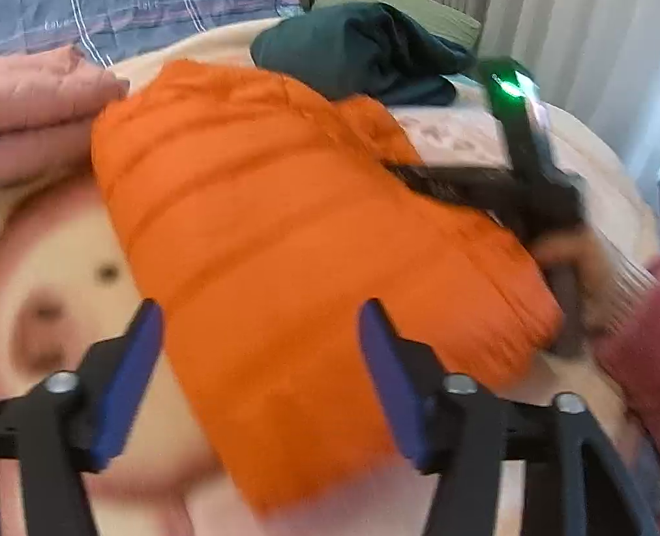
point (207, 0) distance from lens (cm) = 87.5
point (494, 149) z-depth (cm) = 41.5
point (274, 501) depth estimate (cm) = 15.0
